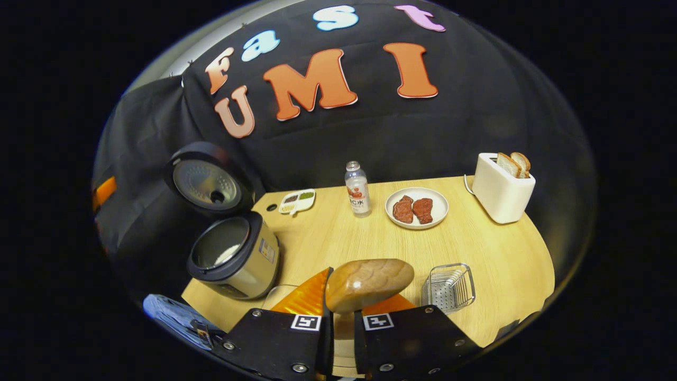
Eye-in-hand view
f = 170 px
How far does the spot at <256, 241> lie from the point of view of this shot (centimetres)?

31.5

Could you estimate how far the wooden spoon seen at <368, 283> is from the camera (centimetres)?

7.0

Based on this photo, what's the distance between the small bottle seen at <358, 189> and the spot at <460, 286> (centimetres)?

38.3

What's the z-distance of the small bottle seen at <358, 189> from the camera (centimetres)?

47.9

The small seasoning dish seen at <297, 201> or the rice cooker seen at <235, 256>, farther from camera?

small seasoning dish

